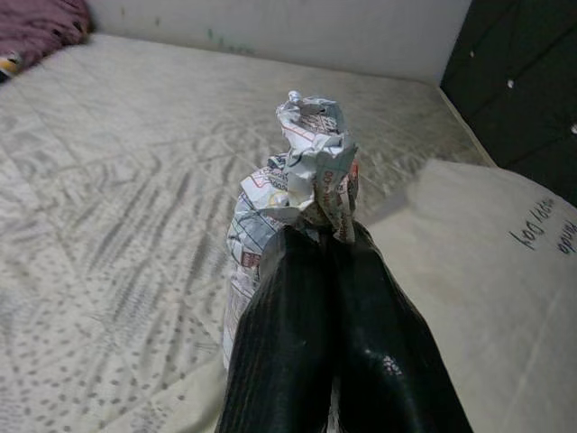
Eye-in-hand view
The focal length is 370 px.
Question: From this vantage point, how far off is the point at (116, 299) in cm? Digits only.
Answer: 47.9

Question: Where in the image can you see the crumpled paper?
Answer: (302, 180)

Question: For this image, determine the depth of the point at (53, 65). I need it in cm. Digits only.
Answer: 100.5

